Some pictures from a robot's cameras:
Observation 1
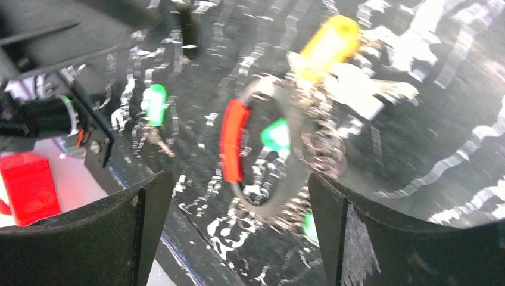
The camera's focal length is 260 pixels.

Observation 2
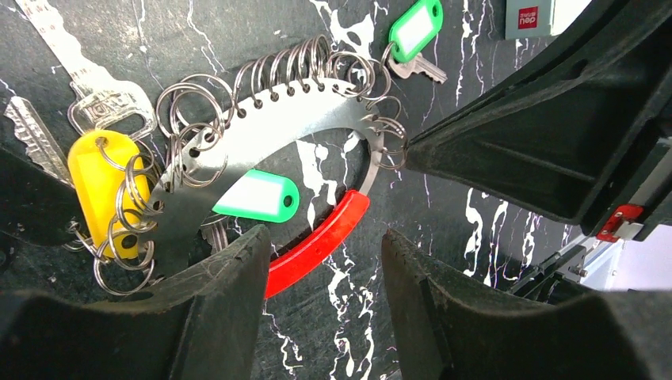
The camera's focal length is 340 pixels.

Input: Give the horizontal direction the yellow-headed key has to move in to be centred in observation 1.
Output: left
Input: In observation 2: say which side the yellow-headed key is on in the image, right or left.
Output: left
